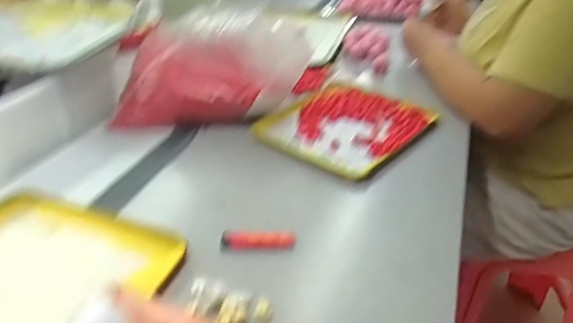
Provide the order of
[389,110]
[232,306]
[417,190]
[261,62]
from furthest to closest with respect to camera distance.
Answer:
[417,190]
[389,110]
[261,62]
[232,306]

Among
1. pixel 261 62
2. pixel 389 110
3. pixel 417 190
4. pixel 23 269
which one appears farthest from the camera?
pixel 417 190

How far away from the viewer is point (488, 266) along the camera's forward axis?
43.08 inches

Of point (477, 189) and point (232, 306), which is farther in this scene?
point (477, 189)

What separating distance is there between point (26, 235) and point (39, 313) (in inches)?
3.50

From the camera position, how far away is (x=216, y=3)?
841 mm

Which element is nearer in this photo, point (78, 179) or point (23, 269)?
point (23, 269)

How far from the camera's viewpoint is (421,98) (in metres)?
0.863

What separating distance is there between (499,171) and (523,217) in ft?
0.336

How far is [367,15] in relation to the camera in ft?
3.821

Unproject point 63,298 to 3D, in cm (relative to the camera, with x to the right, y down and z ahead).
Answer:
(-25.6, 15.7, 56.1)

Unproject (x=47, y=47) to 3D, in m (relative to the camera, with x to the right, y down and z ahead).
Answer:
(-0.356, -0.170, 0.730)

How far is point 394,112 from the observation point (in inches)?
30.89

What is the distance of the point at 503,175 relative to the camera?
87.9 centimetres

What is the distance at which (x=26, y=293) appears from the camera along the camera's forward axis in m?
0.546

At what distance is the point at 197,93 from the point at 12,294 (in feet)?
1.202

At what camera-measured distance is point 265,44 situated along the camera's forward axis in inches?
26.00

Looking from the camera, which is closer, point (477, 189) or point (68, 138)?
point (68, 138)

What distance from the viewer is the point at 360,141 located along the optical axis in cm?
70.7

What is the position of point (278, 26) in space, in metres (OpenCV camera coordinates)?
(-0.011, -0.178, 0.644)

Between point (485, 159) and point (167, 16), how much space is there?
801 mm

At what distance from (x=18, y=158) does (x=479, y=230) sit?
2.821 ft

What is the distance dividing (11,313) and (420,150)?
2.055ft
